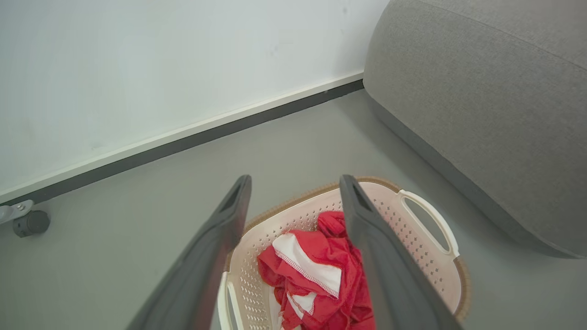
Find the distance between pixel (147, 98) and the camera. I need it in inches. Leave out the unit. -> 19
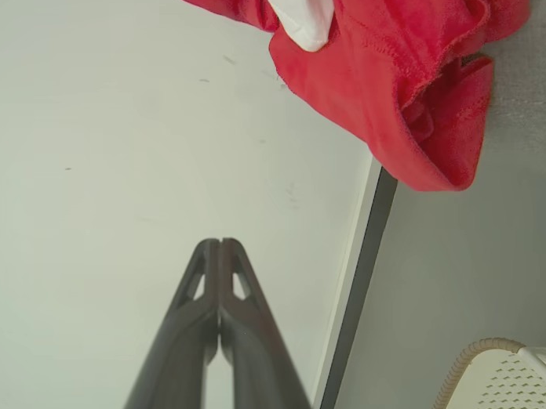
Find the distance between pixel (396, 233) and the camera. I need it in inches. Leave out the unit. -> 30
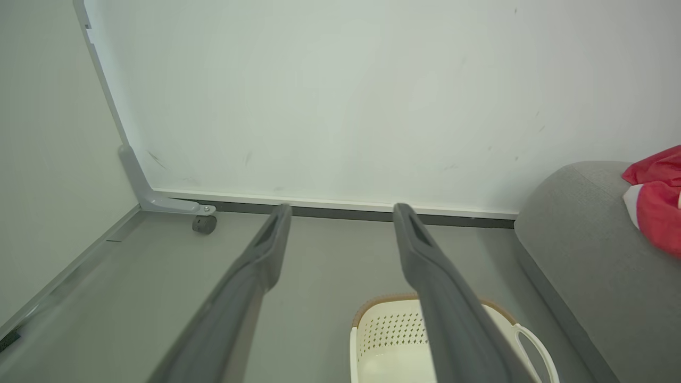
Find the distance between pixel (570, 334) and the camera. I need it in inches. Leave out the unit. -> 21
